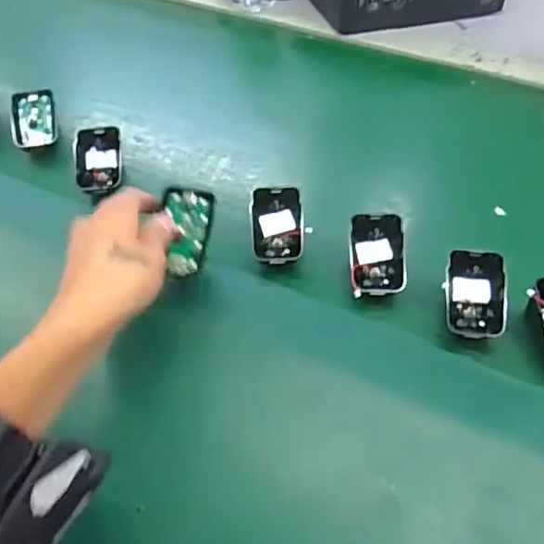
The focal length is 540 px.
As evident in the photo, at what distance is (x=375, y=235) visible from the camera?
0.45m

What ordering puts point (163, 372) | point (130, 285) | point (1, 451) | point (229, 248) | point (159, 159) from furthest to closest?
point (159, 159)
point (229, 248)
point (163, 372)
point (130, 285)
point (1, 451)

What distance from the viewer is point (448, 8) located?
728 millimetres

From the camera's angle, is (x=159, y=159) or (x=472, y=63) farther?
(x=472, y=63)

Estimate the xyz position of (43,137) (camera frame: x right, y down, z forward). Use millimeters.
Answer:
(-237, -137, 574)

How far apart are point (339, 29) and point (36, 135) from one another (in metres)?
0.40

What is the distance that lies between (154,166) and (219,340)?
22.0 cm

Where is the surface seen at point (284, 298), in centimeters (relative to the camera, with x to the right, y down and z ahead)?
(1.0, 2.3, 45.4)

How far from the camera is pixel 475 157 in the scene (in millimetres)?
673

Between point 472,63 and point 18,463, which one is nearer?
point 18,463

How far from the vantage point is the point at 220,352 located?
43.5 cm

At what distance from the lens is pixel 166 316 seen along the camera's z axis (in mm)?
432

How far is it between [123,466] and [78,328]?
0.14 meters

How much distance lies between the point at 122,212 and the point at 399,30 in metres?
0.50

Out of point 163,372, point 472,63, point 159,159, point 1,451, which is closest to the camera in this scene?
point 1,451

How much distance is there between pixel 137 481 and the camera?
0.39 metres

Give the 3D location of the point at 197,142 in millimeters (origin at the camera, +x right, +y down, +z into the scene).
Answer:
(-80, -138, 594)

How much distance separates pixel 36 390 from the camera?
0.982 ft

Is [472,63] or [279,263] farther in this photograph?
[472,63]

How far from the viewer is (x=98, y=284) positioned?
1.087 ft

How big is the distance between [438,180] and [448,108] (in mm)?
87

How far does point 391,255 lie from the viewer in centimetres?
45.1

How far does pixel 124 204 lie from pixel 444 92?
1.483 ft
